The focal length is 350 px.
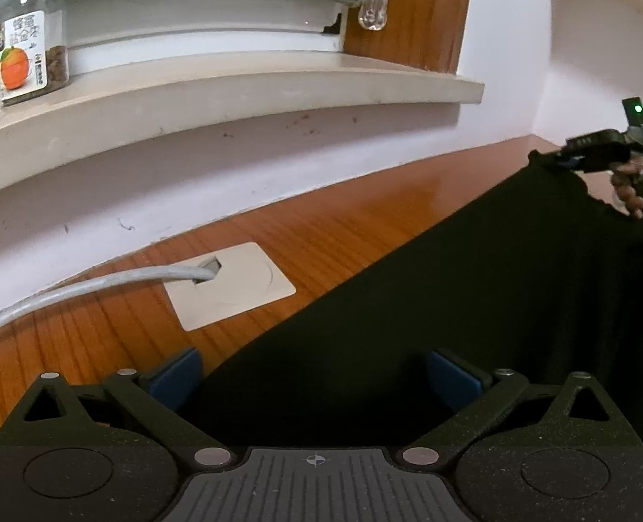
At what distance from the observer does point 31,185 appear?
0.143 meters

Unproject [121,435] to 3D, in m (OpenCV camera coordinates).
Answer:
(-0.042, 0.037, 0.060)

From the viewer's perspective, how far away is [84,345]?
14.9 centimetres

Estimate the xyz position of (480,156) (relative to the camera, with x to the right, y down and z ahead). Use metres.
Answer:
(0.235, -0.154, 0.476)

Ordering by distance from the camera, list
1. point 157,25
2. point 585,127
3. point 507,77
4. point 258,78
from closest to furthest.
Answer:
point 258,78 → point 157,25 → point 507,77 → point 585,127

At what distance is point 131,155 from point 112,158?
0.012m

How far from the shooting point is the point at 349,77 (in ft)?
0.705

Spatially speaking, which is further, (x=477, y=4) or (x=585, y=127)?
(x=585, y=127)

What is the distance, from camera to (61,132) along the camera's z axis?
0.113 meters

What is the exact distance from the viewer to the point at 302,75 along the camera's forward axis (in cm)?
18.8

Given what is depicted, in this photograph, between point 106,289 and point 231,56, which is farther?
point 231,56

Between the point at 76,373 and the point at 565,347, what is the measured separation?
0.248 m

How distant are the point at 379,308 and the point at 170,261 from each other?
5.09 inches

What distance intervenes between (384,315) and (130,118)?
15.7cm

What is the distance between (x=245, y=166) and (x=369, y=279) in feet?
0.393

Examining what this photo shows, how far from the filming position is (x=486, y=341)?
163 mm

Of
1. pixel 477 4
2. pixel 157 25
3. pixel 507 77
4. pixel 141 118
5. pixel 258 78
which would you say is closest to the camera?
pixel 141 118

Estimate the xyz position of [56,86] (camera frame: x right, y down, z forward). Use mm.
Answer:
(-146, -97, 138)

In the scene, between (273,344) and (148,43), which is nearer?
(273,344)

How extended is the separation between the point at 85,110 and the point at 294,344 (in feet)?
0.460

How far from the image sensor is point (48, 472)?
0.141 ft

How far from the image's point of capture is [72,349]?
0.144 metres

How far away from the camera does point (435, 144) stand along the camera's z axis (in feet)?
1.385
